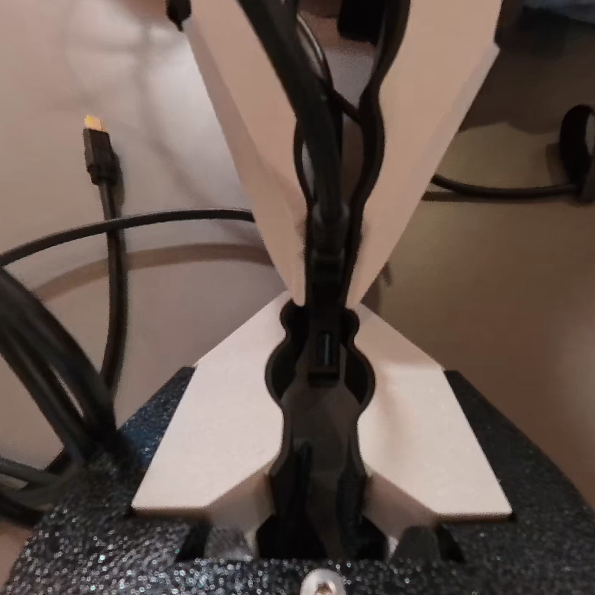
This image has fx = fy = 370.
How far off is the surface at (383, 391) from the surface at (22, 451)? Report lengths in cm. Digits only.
14.4

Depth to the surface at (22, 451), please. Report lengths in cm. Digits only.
14.5

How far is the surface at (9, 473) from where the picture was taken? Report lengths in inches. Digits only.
5.3

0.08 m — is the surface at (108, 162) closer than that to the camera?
No

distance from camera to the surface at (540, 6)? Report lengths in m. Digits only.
0.191

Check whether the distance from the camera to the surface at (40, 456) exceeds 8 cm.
Yes

